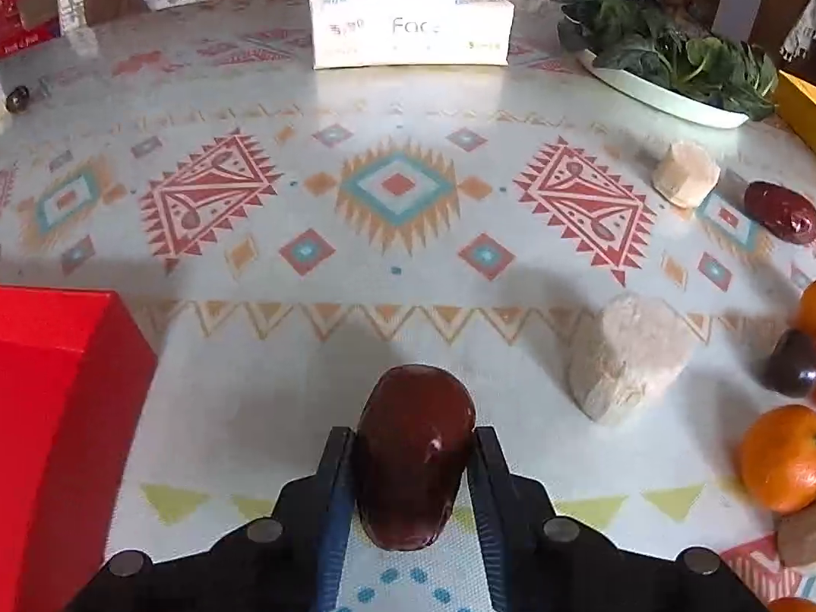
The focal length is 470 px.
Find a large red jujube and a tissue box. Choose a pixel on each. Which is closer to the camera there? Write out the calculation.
Large red jujube: pixel (413, 453), depth: about 10.4 cm
Tissue box: pixel (412, 23), depth: about 26.5 cm
Compare the depths: 10.4 < 26.5
Answer: large red jujube
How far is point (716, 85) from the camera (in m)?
0.263
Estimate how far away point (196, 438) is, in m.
0.129
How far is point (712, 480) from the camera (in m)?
0.126
